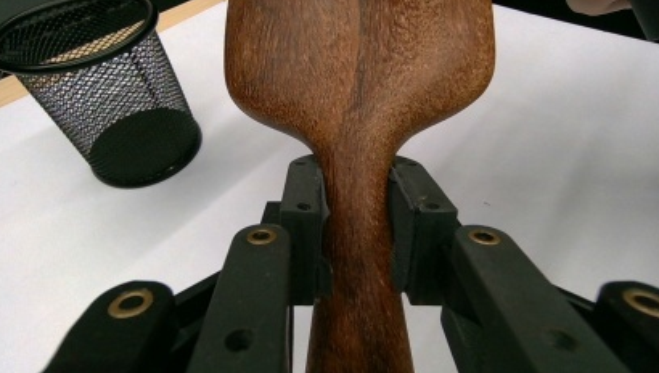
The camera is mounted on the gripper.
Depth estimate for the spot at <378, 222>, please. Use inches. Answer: Close to 3.5 in.
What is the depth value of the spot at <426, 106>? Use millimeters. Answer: 91 mm, roughly.
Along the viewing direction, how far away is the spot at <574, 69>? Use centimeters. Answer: The depth is 32.4 cm.
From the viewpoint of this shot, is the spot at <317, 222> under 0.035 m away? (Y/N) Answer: N
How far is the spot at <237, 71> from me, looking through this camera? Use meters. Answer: Roughly 0.092 m.
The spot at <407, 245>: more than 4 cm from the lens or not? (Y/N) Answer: Y
